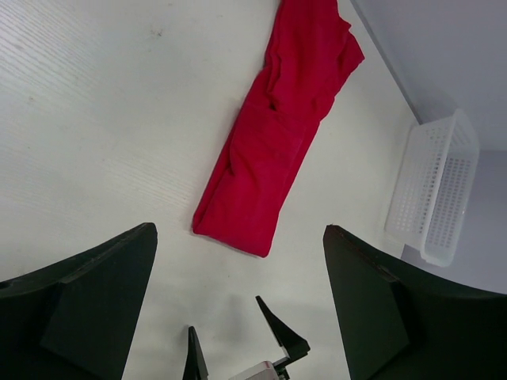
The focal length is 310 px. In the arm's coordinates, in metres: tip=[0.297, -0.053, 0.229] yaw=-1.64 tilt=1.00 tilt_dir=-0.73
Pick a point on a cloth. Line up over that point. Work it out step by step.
Cloth: pixel (314, 53)
Where the gripper would land: (96, 187)
Error right in the image ≈ 0.275 m
Error up in the image ≈ 0.166 m
Image right, in the arm's axes = (cos(yaw), sin(yaw)) = (cos(-1.64), sin(-1.64)) = (-0.069, -0.998)
Image up, in the arm's axes = (-sin(yaw), cos(yaw)) = (0.998, -0.069)
Move = error right × image right + error up × image up = 0.275 × (-0.069, -0.998) + 0.166 × (0.998, -0.069) = (0.147, -0.286) m
Target = tip + move = (0.297, -0.053) + (0.147, -0.286) = (0.444, -0.339) m
Length of the move = √(0.147² + (-0.286)²) = 0.322 m
Already lined up (within 0.02 m)? 0.322 ≥ 0.02, so no
